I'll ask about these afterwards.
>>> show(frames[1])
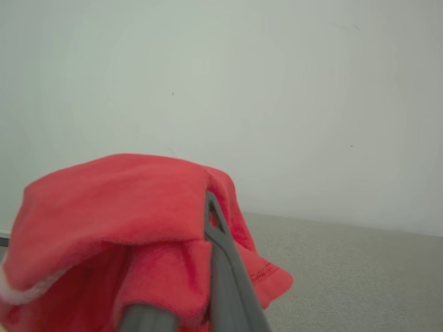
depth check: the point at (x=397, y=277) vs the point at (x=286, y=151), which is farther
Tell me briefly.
The point at (x=286, y=151) is the farther one.
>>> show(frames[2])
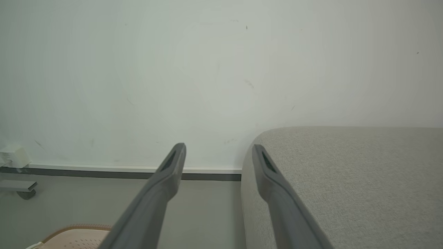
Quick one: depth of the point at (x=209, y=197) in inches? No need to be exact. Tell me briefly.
Around 27 inches.
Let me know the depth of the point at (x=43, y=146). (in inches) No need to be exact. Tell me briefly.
It's about 28 inches away.
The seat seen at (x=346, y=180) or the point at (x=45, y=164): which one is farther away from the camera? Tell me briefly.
That's the point at (x=45, y=164).
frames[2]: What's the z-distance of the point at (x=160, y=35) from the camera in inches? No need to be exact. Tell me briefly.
Depth: 20 inches.
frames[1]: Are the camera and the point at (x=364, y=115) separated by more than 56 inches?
no
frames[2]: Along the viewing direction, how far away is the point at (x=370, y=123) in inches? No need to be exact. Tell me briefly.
Its depth is about 24 inches.
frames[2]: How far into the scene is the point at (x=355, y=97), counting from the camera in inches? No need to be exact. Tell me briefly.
About 22 inches.
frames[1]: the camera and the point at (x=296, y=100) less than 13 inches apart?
no
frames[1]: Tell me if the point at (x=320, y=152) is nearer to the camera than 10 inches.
no
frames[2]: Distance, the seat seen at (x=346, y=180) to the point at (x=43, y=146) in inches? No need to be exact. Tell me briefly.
Roughly 43 inches.
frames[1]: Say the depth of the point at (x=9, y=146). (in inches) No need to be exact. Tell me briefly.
About 23 inches from the camera.
